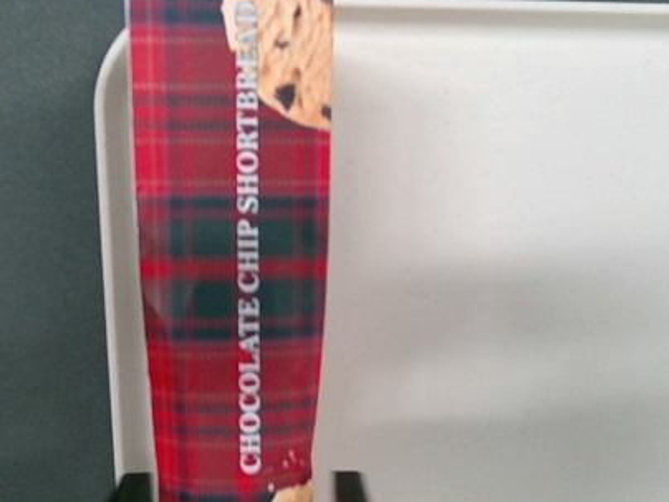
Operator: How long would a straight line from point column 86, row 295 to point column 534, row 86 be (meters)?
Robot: Around 0.163 m
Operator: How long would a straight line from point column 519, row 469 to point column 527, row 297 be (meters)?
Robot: Around 0.064 m
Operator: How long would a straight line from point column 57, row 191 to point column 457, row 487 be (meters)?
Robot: Around 0.173 m
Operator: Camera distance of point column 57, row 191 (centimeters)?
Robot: Around 20.0 cm
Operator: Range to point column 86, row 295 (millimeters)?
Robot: Around 204 mm
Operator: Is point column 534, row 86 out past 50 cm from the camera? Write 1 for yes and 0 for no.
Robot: 0
